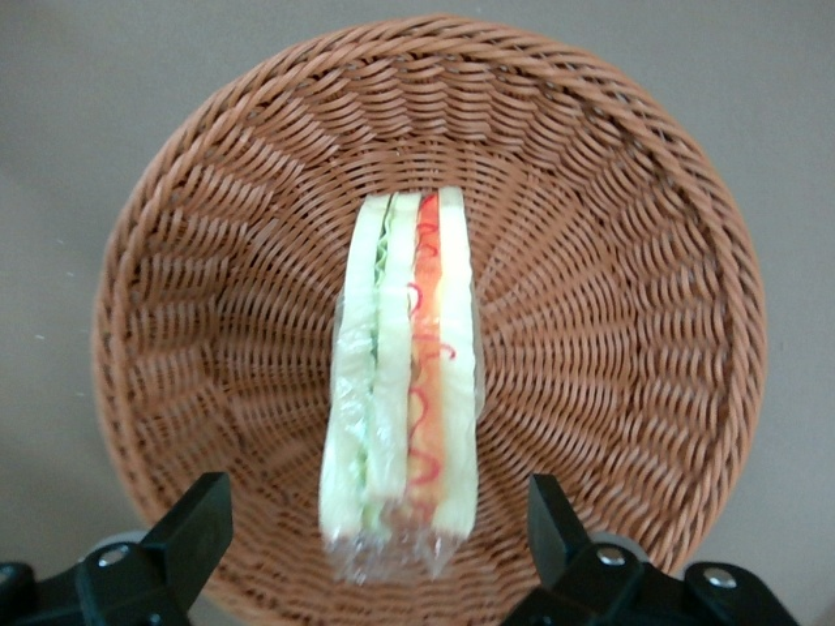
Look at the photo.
which way to slide the basket at 626,261 so it lines up with the gripper, left or right in the photo?
left
Is the sandwich positioned more than 0.75 inches off the gripper's forward line of sight? Yes or no?
yes
vertically in the picture, does the sandwich go down or up to reach the basket at 626,261?
up
The basket at 626,261 is the goal; which way does the sandwich move relative to the camera: farther or closer?
farther
